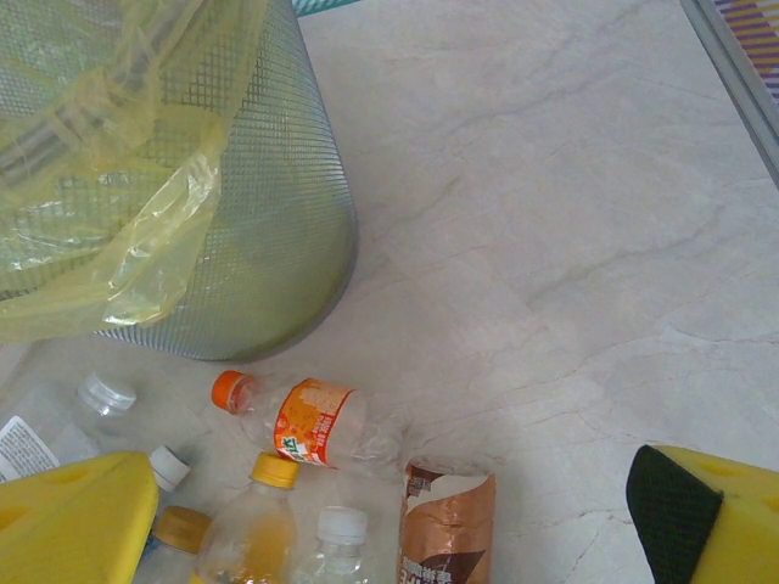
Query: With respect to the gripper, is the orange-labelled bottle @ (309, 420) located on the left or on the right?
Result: left
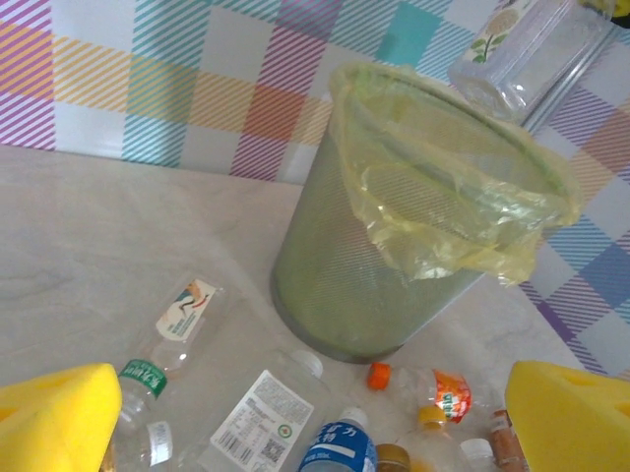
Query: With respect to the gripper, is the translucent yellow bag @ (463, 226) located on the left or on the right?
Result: right
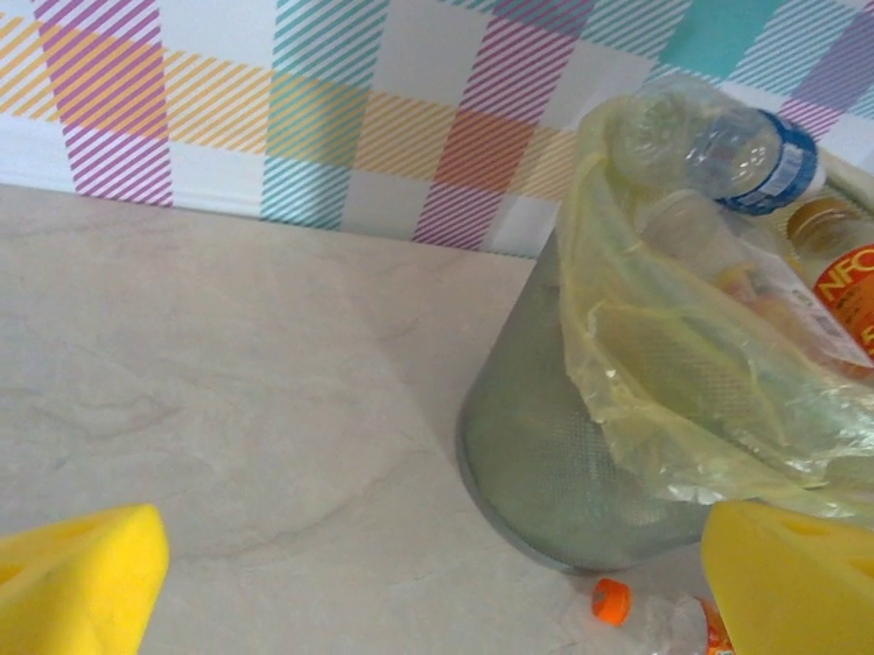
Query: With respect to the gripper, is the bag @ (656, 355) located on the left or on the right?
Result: right
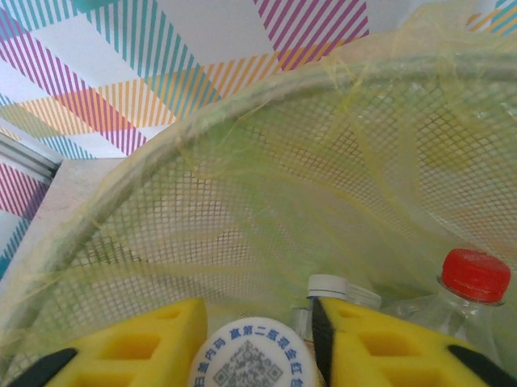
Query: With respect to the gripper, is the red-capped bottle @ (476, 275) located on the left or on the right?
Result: right
